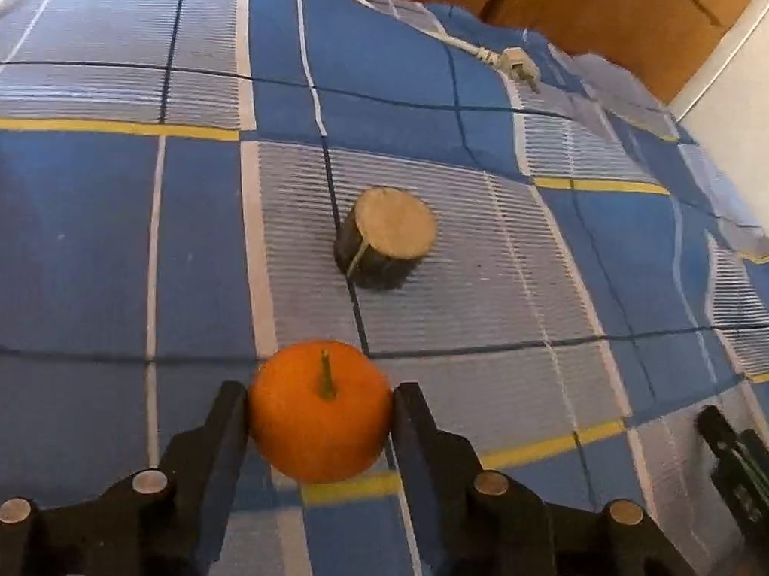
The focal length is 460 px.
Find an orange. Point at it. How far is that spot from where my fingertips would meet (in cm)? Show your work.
Where the fingertips would meet: pixel (317, 392), depth: about 13.1 cm
Orange: pixel (319, 398), depth: about 10.8 cm
Forward = object depth - fingertip depth = 10.8 - 13.1 = -2.3 cm
Right of the fingertips: about 0.1 cm
Down from the fingertips: about -0.5 cm
Total distance = sqrt(forward^2 + right^2 + down^2) = sqrt((-2.3)^2 + 0.1^2 + (-0.5)^2) = 2.4 cm
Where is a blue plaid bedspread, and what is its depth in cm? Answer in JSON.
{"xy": [139, 153], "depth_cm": 18.0}
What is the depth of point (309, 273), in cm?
17.5
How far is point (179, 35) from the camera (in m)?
0.229
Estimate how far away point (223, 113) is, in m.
0.206
